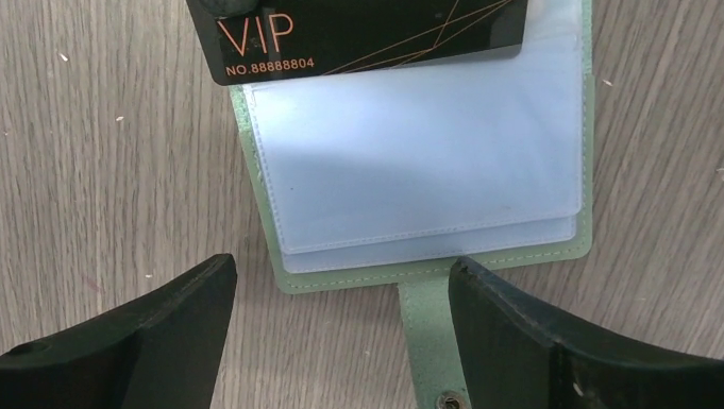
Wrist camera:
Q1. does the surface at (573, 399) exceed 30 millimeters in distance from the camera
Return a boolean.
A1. True

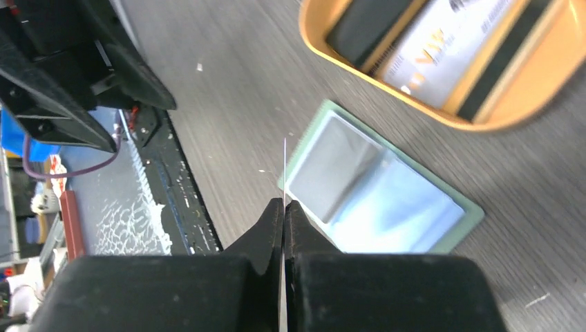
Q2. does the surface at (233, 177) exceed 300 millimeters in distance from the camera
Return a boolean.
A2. True

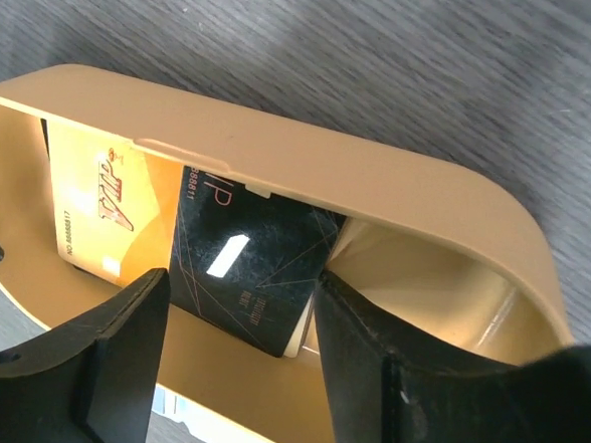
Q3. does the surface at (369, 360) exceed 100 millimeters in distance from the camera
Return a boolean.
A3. False

